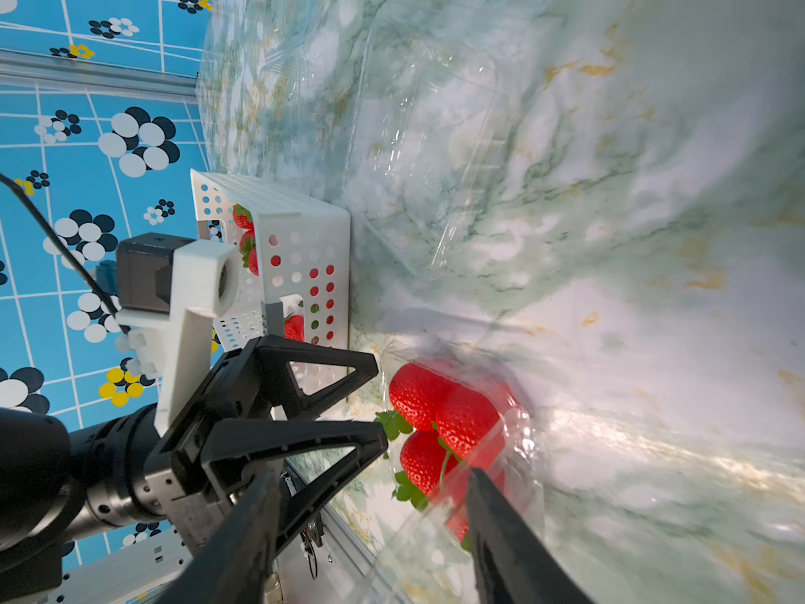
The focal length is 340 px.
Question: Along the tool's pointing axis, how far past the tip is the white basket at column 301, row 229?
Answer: Roughly 0.19 meters.

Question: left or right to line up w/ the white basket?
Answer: Left.

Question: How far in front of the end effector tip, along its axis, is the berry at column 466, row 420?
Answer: Roughly 0.07 meters.

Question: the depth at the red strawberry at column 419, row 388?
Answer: Roughly 0.21 meters.

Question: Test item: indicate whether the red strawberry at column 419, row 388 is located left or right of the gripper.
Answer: Right.

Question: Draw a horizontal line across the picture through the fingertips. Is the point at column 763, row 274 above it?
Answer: Yes.

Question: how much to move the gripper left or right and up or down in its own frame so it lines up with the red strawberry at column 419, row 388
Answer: Right 0.04 meters / down 0.05 meters.

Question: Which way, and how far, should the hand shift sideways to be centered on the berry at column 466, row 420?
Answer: Right 0.06 meters.

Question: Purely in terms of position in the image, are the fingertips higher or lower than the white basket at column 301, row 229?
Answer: Lower.

